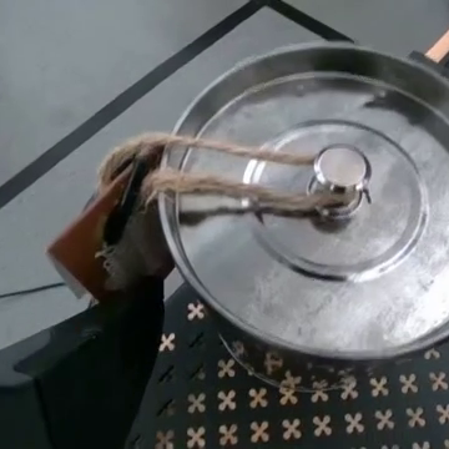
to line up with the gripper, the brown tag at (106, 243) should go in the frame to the right.
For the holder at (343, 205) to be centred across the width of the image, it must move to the left.
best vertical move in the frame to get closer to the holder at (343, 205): up
